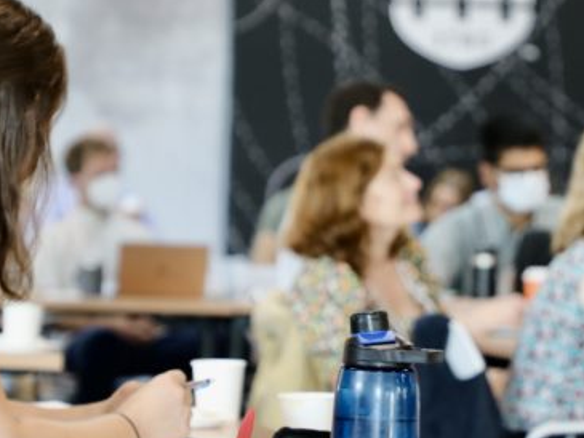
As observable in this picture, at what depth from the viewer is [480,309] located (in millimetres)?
5842

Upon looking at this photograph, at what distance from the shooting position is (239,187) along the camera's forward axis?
32.2 feet

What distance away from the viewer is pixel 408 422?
2037 mm

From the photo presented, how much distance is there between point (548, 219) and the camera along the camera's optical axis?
27.1 ft

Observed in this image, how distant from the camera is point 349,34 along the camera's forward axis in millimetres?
9883

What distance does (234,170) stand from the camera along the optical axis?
32.2ft

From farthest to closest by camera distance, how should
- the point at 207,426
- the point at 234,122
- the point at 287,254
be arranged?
the point at 234,122
the point at 287,254
the point at 207,426

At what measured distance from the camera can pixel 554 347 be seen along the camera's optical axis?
4.95 m

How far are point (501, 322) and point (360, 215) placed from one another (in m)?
1.07

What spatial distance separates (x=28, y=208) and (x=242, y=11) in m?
6.83

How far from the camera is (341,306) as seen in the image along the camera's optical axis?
4702 millimetres

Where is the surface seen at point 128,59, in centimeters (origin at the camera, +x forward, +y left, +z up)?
(975, 81, 79)

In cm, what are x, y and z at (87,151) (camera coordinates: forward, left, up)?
(855, 89, 30)

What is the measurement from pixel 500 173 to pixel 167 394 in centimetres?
526

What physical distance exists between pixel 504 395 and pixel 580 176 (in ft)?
2.02

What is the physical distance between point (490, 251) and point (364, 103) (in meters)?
0.75

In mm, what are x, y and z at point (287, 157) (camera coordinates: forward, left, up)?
(9832, 24, 310)

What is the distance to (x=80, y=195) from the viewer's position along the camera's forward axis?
8633mm

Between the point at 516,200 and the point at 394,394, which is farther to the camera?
the point at 516,200

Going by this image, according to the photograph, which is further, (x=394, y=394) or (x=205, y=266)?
(x=205, y=266)

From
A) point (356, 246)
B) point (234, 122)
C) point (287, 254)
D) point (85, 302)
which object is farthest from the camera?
point (234, 122)

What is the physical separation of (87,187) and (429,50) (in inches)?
88.4

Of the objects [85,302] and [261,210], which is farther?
[261,210]
